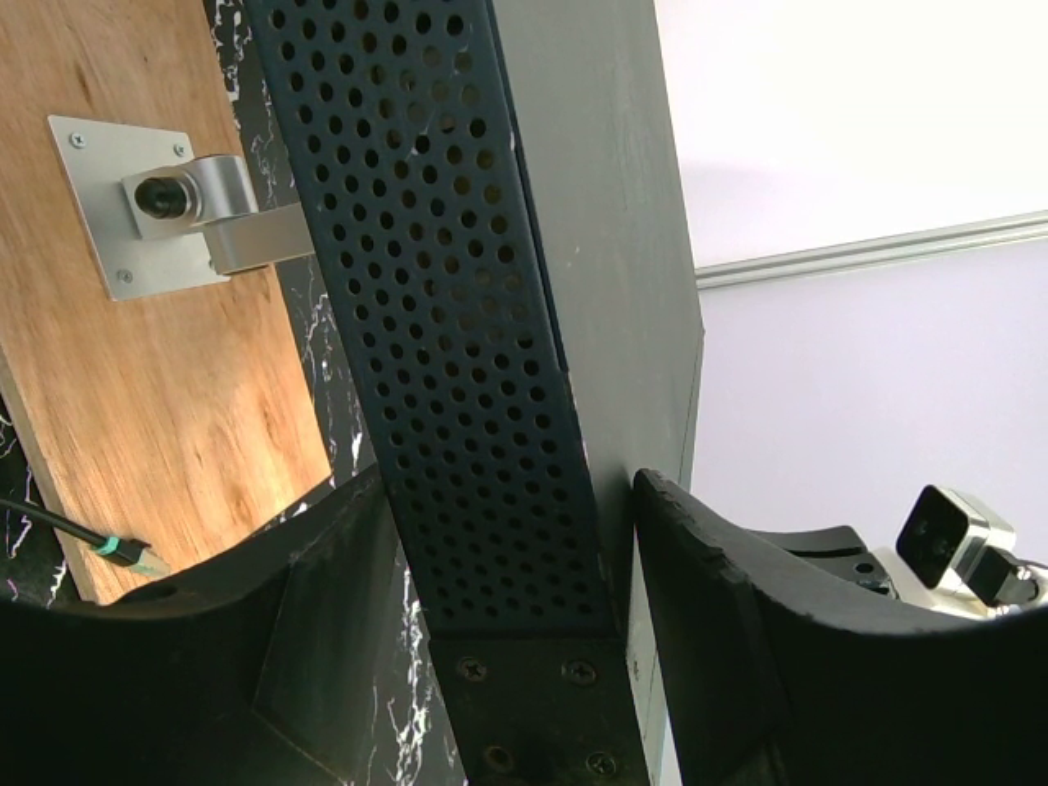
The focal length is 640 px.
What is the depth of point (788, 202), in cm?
91.8
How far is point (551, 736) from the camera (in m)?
0.136
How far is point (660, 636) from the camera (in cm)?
12.5
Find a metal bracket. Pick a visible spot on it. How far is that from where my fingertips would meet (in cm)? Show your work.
Where the fingertips would meet: at (518, 481), depth: about 14.9 cm
Metal bracket: at (213, 236), depth: about 37.2 cm
Ahead = object depth - fingertip depth = 37.2 - 14.9 = 22.3 cm
Right of the fingertips: about -18.2 cm
Down from the fingertips: about -11.5 cm
Total distance = sqrt(ahead^2 + right^2 + down^2) = sqrt(22.3^2 + (-18.2)^2 + (-11.5)^2) = 31.0 cm
